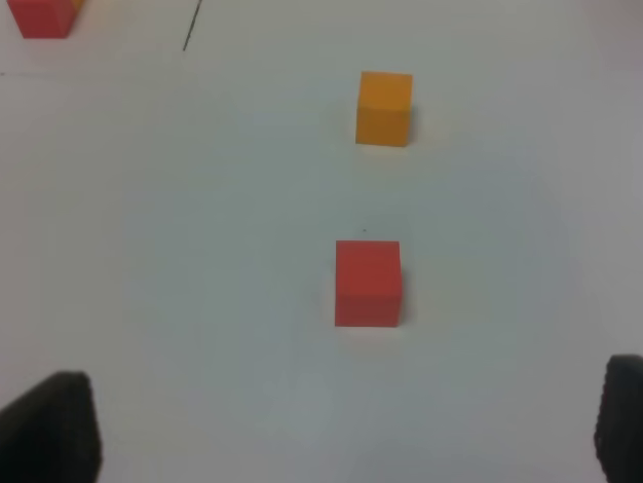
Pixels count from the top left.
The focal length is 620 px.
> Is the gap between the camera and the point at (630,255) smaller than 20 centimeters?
No
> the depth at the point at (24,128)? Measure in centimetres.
50.3 centimeters
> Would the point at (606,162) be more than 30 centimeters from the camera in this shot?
Yes
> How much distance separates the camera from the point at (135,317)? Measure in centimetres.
40.0 centimeters
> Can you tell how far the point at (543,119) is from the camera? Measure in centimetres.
53.2 centimeters
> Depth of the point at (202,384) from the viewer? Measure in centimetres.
37.3 centimeters
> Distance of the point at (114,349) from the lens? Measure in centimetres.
38.5 centimeters
